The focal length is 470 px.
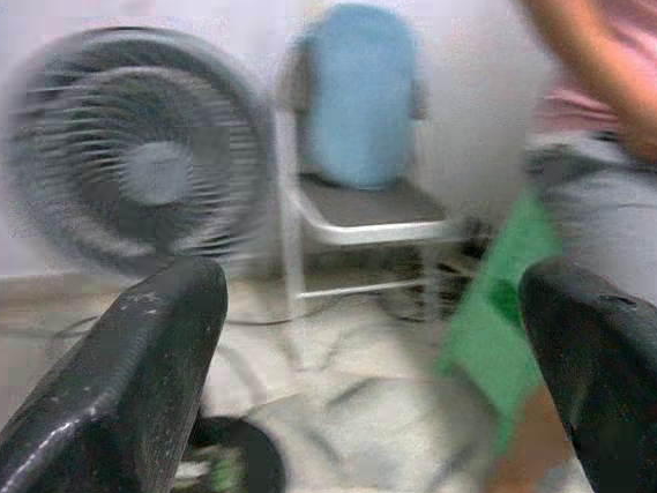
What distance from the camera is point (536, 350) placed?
0.09m

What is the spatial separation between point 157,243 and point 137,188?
0.07 m

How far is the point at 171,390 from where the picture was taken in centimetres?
7.1

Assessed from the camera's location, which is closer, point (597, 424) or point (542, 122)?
point (597, 424)

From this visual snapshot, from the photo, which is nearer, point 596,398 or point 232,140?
point 596,398

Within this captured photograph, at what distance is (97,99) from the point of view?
1.467ft

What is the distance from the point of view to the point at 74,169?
0.46m

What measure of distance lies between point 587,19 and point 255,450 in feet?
3.01

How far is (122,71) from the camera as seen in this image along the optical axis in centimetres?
44.7

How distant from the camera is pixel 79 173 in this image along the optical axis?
18.22 inches

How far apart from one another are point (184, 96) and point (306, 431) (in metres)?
0.74

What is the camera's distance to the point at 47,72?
0.42m

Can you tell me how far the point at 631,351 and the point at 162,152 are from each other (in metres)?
0.47

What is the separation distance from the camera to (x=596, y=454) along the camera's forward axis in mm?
71

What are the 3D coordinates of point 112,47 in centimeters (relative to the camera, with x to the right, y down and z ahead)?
(-19.6, -18.0, 43.6)

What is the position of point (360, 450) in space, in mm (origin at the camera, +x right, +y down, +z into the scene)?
(66, 420, 954)

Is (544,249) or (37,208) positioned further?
(544,249)

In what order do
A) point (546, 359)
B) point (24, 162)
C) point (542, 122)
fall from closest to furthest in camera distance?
point (546, 359) < point (24, 162) < point (542, 122)

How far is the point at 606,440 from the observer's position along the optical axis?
68mm

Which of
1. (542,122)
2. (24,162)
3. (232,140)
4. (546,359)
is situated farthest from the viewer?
(542,122)

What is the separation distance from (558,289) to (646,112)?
699mm

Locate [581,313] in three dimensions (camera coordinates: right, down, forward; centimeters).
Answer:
(4.2, 1.1, 7.6)

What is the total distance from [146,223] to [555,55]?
0.64 m
